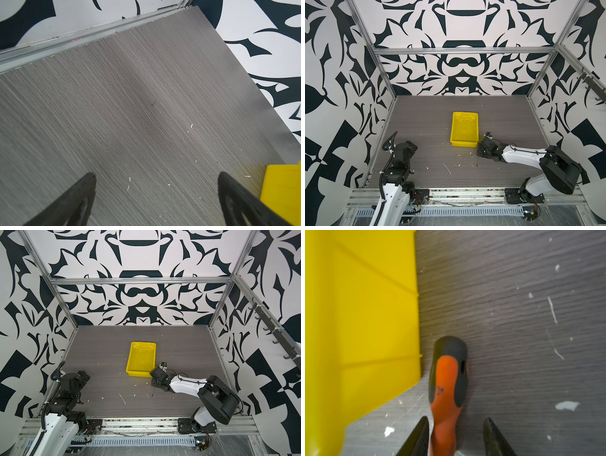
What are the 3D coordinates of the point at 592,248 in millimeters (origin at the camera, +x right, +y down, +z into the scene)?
(79, -51, 77)

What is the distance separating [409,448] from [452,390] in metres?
0.033

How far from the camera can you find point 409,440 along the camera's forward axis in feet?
0.241

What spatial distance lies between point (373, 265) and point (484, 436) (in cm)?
11.6

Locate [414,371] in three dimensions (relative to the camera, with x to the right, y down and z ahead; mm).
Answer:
(-29, 19, 98)

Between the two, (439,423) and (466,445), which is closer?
(439,423)

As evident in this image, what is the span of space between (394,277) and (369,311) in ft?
0.089

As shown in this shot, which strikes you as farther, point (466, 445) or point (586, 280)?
point (466, 445)

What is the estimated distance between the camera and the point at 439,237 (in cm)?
10.2

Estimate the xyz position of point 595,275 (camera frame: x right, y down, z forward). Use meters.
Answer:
(0.081, -0.036, 0.077)

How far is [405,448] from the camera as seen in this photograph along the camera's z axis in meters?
0.069

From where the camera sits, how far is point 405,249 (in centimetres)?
9.2

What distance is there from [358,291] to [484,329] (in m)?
0.071

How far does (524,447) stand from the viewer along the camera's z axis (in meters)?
0.088

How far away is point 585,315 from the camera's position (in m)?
0.078

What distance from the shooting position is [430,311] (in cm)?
10.5

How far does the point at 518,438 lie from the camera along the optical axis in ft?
0.292

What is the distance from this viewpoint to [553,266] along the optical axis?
3.24 inches

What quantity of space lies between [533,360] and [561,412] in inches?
1.34

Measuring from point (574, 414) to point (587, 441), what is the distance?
0.62 inches
